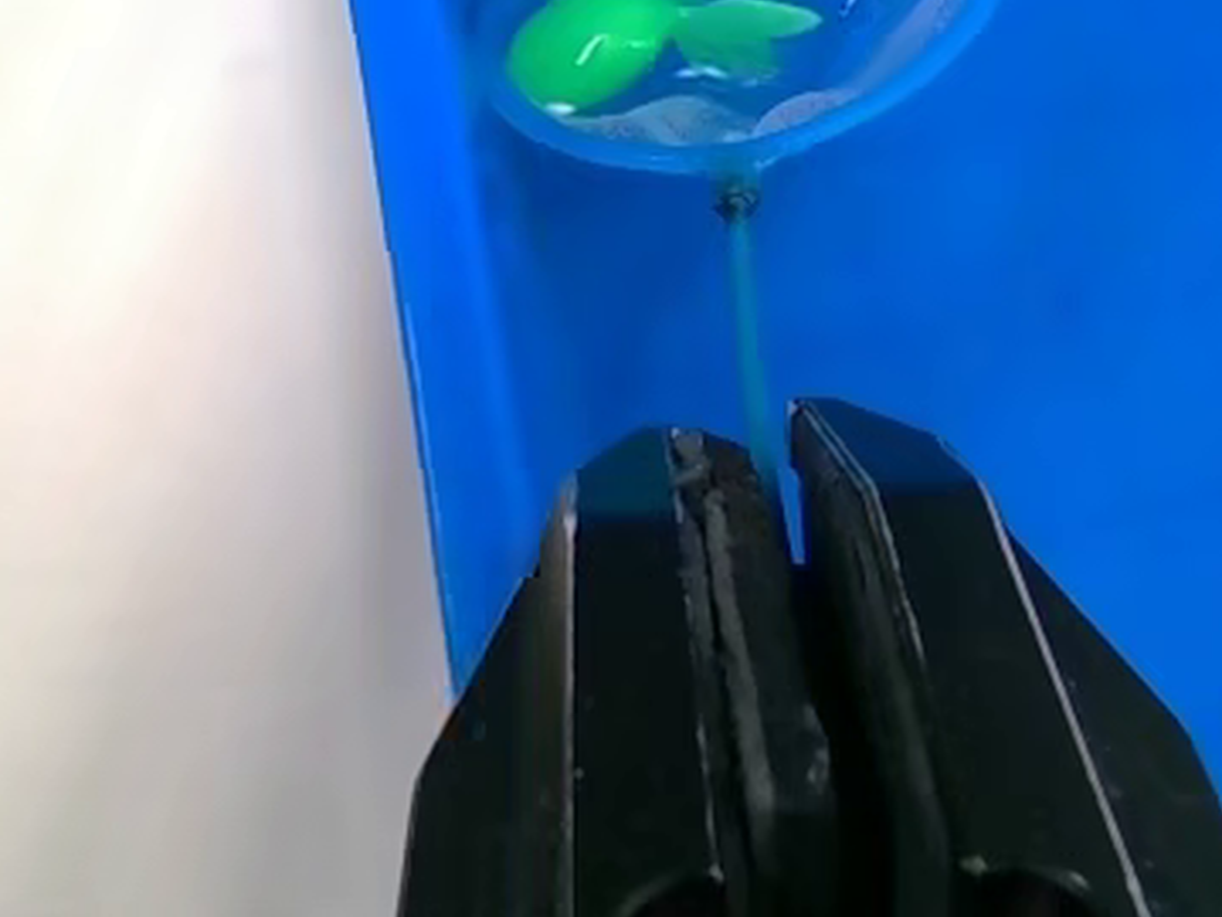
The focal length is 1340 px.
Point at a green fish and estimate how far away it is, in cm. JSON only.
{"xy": [599, 32], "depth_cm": 18.1}
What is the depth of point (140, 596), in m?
0.190
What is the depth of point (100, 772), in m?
0.180
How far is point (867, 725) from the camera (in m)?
0.064
